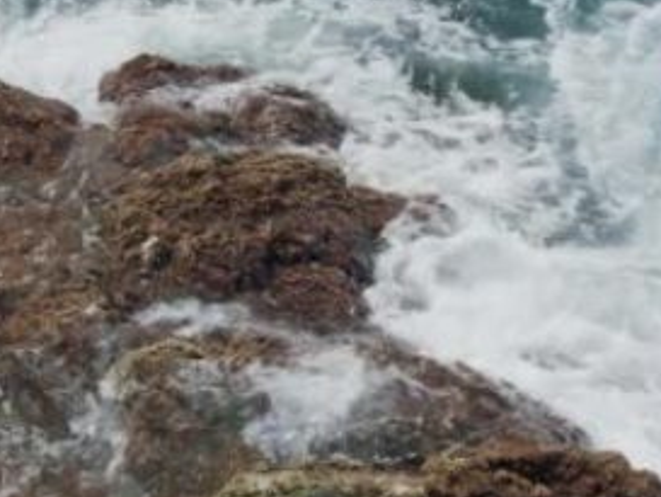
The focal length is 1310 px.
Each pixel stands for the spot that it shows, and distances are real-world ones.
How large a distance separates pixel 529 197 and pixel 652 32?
15.1ft

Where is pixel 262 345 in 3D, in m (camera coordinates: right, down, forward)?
(-0.55, 0.79, 10.60)

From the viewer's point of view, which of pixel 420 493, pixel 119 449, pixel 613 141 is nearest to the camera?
pixel 420 493

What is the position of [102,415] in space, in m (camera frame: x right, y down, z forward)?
(-1.75, 1.28, 9.94)

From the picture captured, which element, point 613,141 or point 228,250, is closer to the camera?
point 228,250

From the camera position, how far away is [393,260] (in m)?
12.4

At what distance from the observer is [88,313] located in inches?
421

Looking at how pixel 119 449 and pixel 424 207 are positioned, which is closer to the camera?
pixel 119 449

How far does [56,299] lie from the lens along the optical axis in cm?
1083

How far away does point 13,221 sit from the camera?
11.6 meters

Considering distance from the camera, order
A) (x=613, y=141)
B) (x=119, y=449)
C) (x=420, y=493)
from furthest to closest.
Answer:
(x=613, y=141) → (x=119, y=449) → (x=420, y=493)

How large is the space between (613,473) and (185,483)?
3171 millimetres

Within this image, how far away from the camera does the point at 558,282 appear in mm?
12933

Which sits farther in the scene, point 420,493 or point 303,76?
point 303,76

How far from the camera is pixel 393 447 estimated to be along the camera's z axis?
32.8ft

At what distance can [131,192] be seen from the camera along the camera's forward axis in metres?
11.8

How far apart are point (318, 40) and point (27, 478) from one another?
8314 mm

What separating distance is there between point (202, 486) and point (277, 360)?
1.43m

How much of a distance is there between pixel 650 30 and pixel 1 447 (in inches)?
441

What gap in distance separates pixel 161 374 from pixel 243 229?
6.28 feet

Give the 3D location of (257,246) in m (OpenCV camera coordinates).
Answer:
(-0.63, -0.02, 11.33)

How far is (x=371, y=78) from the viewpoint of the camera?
1561cm

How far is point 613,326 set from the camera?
12.6 metres
